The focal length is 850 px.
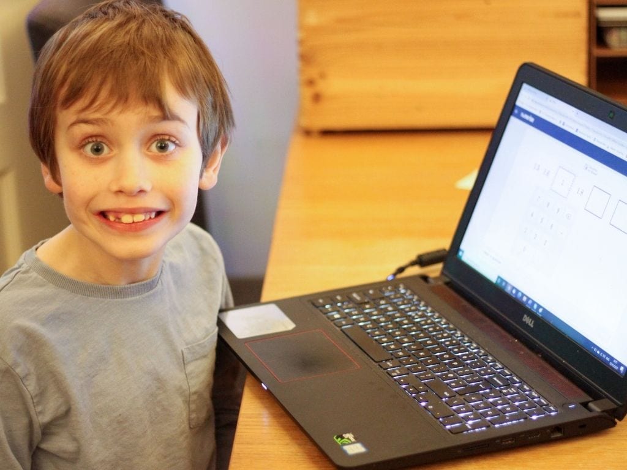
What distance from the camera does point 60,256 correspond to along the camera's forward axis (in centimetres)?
84

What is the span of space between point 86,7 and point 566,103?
2.39ft

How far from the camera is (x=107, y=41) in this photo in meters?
0.79

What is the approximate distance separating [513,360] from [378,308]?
0.17 meters

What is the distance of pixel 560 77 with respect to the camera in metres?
0.90

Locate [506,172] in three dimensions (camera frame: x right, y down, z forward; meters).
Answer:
(0.22, -0.07, 0.97)

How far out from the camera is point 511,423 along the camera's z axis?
73 centimetres

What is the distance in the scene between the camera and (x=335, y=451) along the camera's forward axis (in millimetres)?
688

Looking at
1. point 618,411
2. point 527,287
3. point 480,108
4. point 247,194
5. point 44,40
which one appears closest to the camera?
point 618,411

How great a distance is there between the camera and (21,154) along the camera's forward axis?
1336 mm

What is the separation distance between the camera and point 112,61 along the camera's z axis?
78 centimetres

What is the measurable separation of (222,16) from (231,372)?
94 centimetres

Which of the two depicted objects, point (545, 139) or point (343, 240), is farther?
point (343, 240)

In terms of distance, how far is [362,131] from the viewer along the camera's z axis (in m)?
1.58

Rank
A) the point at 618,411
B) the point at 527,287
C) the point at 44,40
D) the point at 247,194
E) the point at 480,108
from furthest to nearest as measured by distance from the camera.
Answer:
the point at 247,194 > the point at 480,108 > the point at 44,40 > the point at 527,287 > the point at 618,411

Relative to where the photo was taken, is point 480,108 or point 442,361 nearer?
point 442,361

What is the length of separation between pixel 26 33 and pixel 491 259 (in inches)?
33.1

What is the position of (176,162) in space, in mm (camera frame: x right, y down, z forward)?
(-131, -69, 814)

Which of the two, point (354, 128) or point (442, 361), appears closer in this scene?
point (442, 361)

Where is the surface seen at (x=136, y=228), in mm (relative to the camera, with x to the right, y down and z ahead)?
(-167, -6, 807)

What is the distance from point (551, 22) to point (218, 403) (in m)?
0.89

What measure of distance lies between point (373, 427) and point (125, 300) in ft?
0.97

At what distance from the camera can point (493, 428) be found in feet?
2.37
